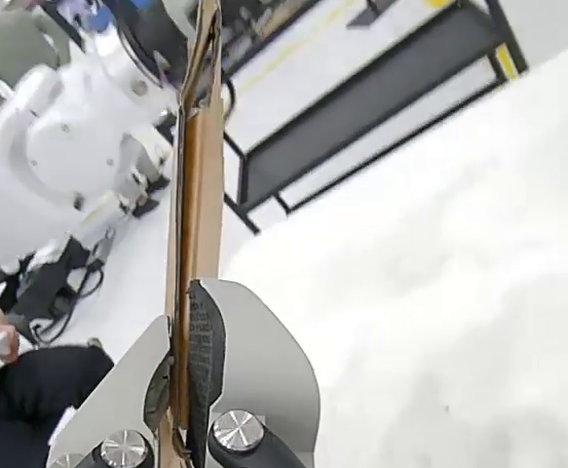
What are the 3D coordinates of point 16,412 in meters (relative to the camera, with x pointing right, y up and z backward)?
(-0.672, -0.438, -1.088)

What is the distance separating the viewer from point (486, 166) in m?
0.464

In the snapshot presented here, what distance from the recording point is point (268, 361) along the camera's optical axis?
102 millimetres

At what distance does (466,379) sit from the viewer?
1.092 ft

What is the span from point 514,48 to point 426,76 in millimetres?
187

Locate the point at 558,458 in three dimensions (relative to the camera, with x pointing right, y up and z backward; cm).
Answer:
(14.6, -12.0, -26.7)

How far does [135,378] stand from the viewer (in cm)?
10.4

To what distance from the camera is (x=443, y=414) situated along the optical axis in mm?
325

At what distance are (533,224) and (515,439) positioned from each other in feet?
0.551

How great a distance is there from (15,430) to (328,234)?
3.129 ft

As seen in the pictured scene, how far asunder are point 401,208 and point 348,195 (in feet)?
0.298

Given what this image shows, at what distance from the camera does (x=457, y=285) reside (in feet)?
1.293

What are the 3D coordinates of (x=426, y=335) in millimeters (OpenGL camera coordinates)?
(102, -77, -379)

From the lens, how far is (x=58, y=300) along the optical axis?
3005mm

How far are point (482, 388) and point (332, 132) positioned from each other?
1152 millimetres

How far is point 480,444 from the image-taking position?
29.7cm

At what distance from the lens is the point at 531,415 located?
0.959ft
